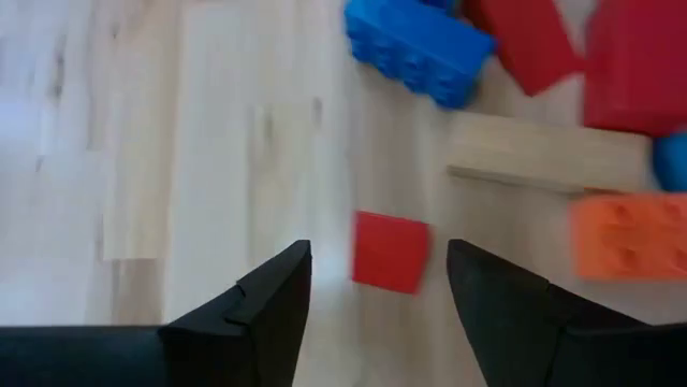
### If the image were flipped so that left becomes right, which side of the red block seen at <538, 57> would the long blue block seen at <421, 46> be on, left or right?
right

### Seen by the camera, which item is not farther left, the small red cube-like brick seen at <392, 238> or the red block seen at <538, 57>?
the red block

